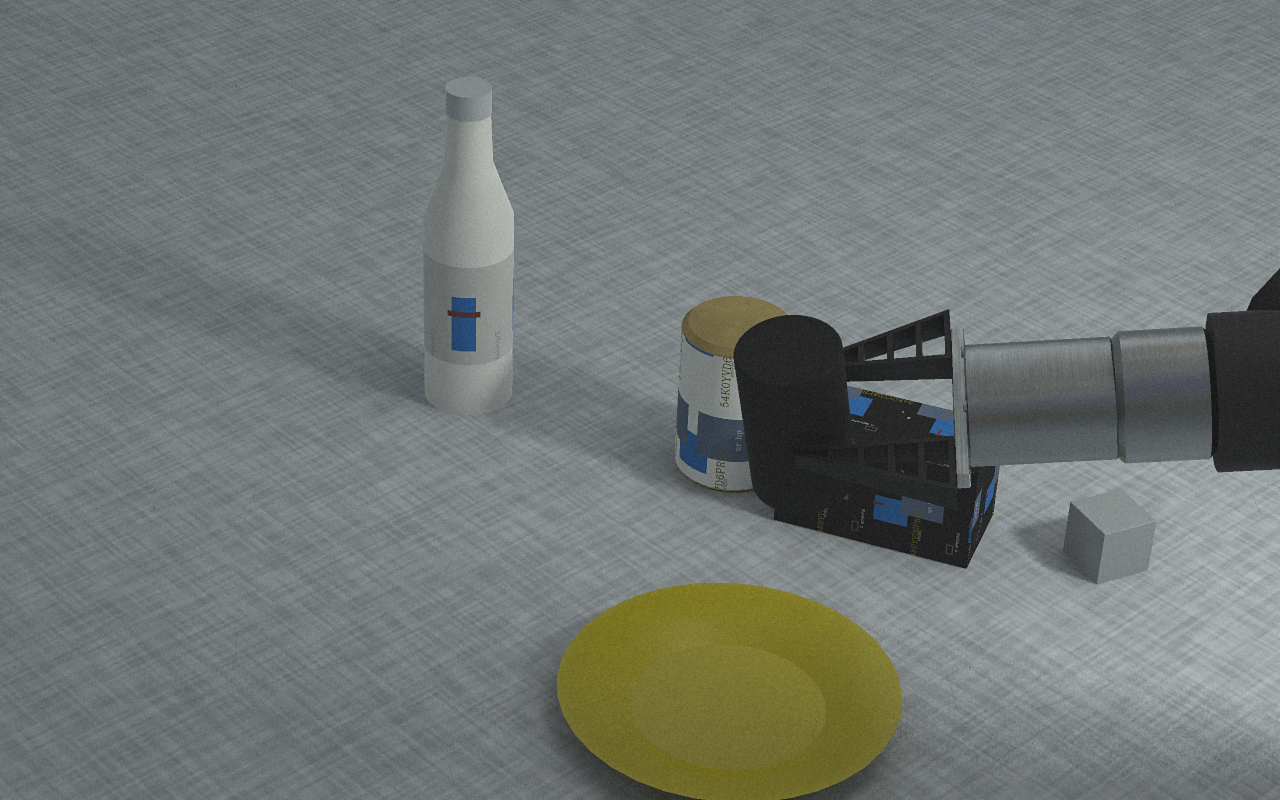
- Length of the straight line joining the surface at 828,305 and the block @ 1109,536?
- Straight line: 0.37 m.
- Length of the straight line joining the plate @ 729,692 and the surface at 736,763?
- Straight line: 0.06 m.
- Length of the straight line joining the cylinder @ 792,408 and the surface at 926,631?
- Straight line: 0.52 m.
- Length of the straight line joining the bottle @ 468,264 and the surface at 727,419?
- Straight line: 0.20 m.
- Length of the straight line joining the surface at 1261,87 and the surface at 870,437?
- Straight line: 0.78 m.
